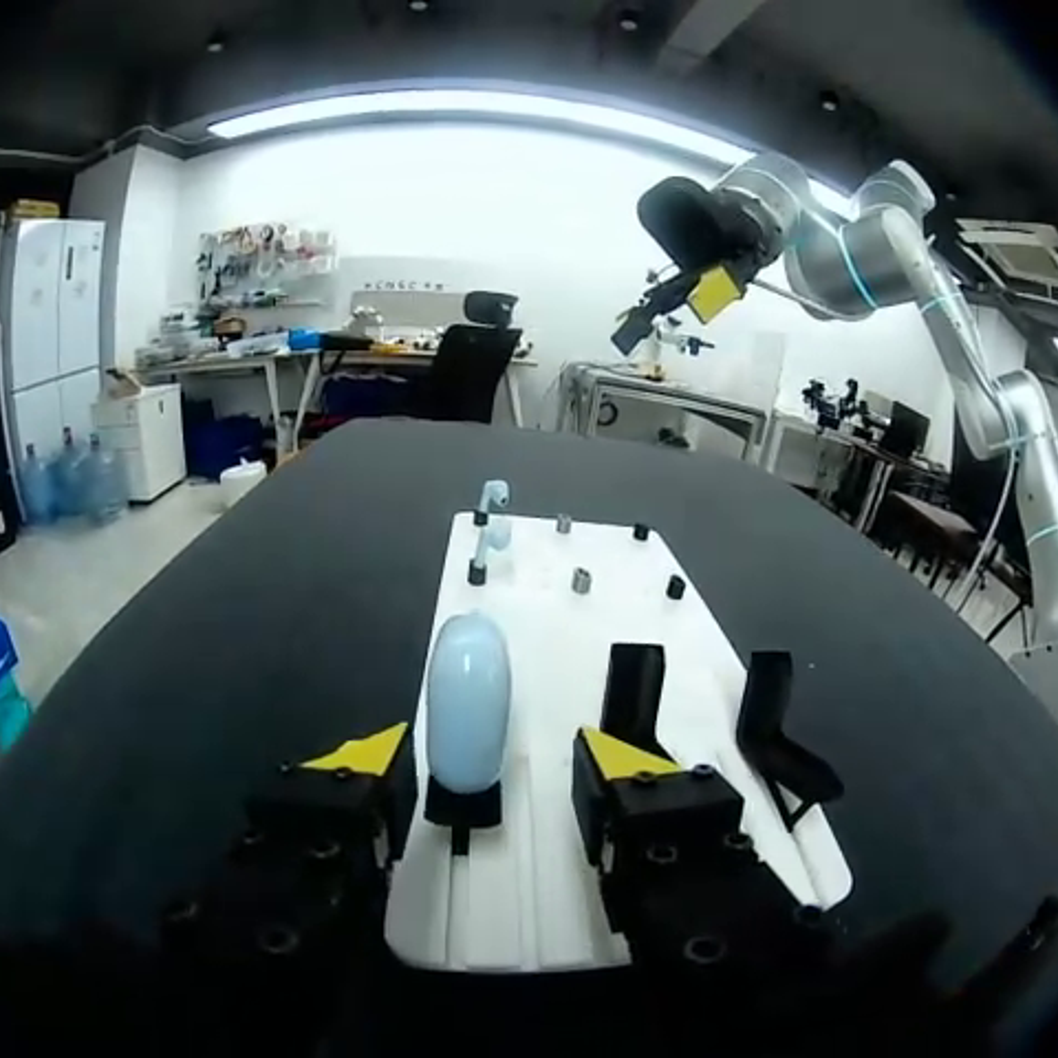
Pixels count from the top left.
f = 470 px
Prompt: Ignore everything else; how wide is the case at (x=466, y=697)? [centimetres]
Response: 2.2 cm

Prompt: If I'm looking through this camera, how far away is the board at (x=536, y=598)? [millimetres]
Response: 255 mm

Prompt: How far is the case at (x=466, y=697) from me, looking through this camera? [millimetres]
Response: 114 mm

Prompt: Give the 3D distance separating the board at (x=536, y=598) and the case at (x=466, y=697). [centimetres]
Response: 14.4 cm

